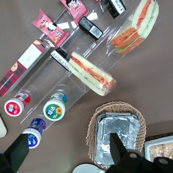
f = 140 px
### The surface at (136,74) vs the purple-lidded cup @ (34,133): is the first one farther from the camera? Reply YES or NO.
YES.

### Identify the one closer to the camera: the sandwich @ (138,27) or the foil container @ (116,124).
The sandwich, by the look of it.

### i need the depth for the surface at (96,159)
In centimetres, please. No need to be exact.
The surface at (96,159) sits about 56 centimetres away.

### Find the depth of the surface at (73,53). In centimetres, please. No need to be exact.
It's roughly 39 centimetres from the lens.

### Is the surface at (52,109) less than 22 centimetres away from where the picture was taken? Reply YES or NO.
NO.

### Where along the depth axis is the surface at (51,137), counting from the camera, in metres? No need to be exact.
The camera is 0.64 metres from the surface at (51,137).

